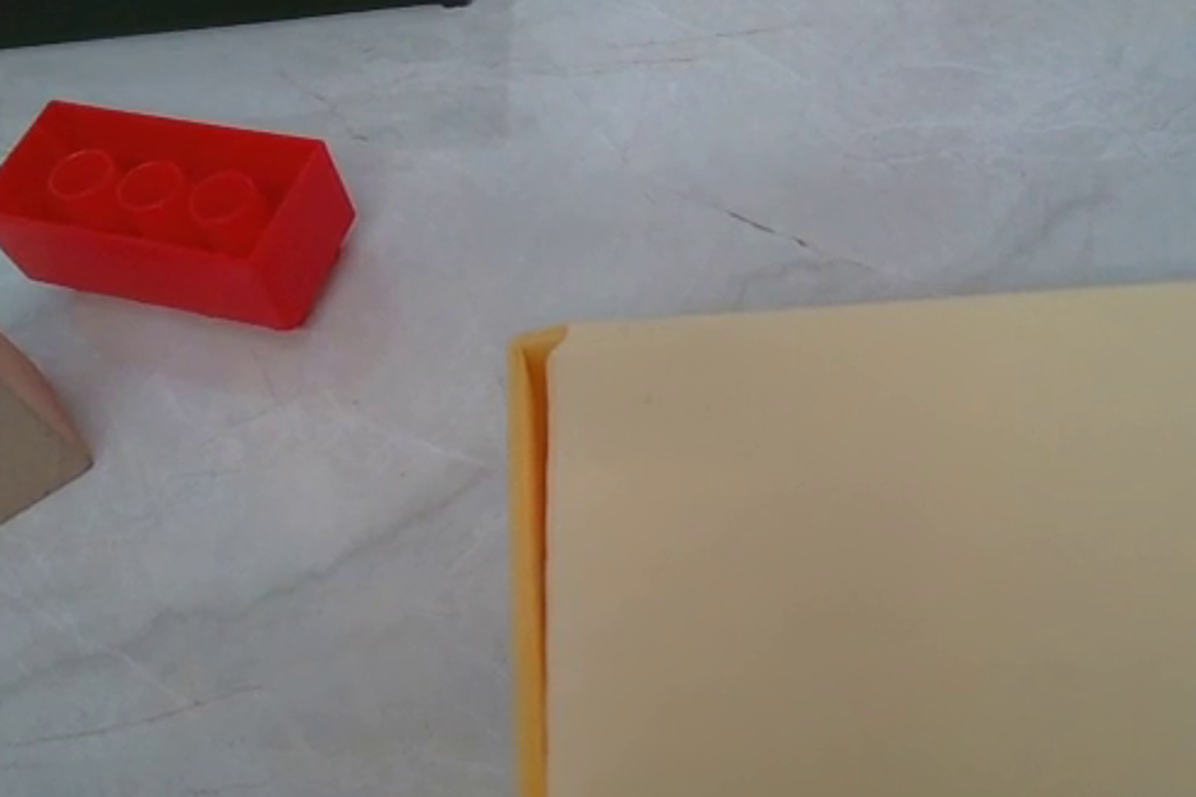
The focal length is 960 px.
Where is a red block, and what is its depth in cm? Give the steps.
Pixel: (191, 216)
Edges: (144, 302), (179, 120)
Size in pixels = √((179 − 144)² + (302 − 120)²) = 185 px
Actual size ≈ 3.6 cm
Depth = focal length × actual size / size in pixels = 960 × 3.6 / 185 = 18.7 cm
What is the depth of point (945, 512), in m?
0.066
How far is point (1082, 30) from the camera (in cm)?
20.8
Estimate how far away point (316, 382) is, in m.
0.185
